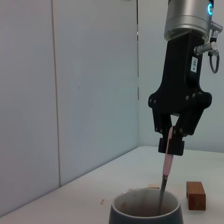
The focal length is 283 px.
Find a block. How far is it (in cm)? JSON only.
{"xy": [196, 195], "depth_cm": 49.2}
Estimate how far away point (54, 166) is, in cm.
60.3
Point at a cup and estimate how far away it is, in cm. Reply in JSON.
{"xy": [146, 211], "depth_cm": 36.0}
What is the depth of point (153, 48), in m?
0.938
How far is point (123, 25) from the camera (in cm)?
85.7
